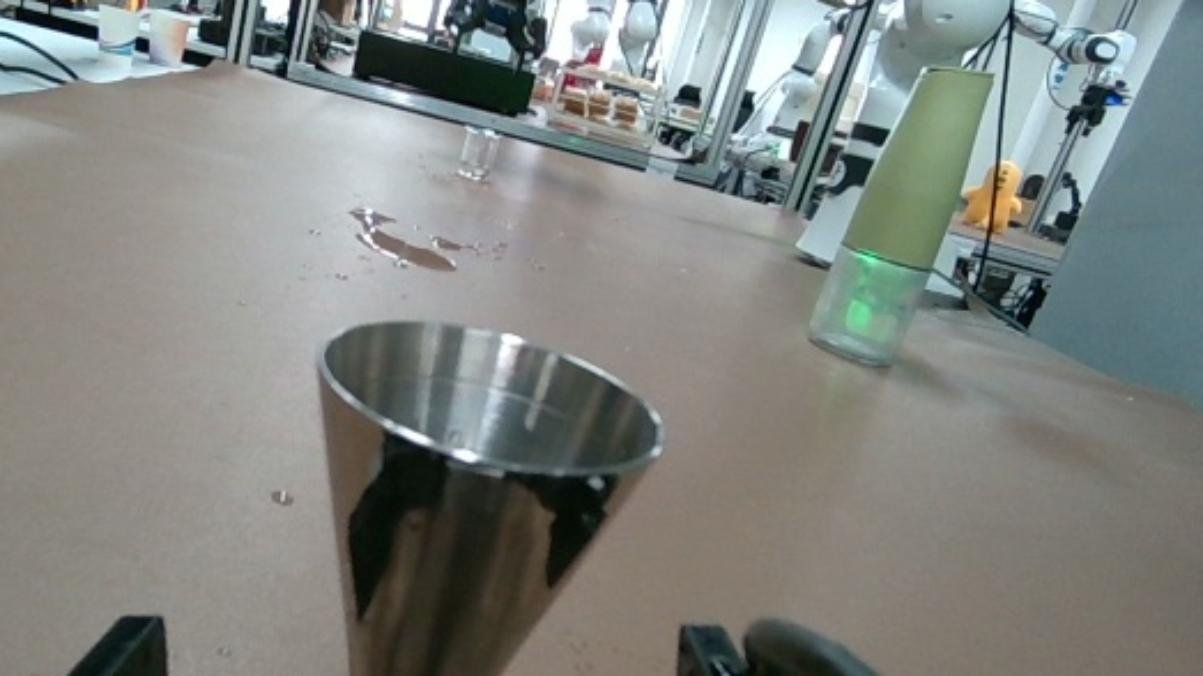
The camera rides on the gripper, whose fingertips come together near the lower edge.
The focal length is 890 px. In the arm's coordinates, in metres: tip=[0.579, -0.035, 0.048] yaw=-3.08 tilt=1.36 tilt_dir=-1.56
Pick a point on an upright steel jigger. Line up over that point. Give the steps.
Upright steel jigger: at (465, 552)
Where the gripper would land: (422, 668)
Error right in the picture ≈ -0.003 m
Error up in the picture ≈ -0.045 m (as if seen from straight overhead; perspective puts the point's pixel above the landing spot)
Picture right, in the arm's axes = (cos(yaw), sin(yaw)) = (cos(-3.08), sin(-3.08)) = (-0.998, -0.062)
Picture up, in the arm's axes = (-sin(yaw), cos(yaw)) = (0.062, -0.998)
Move = error right * picture right + error up * picture up = -0.003 * (-0.998, -0.062) + (-0.045) * (0.062, -0.998) = (0.000, 0.045) m
Goal = tip + move = (0.579, -0.035) + (0.000, 0.045) = (0.579, 0.010) m
Length of the move = sqrt(0.000^2 + 0.045^2) = 0.045 m
Lined up before moving (within 0.02 m)? 0.045 >= 0.02, so no
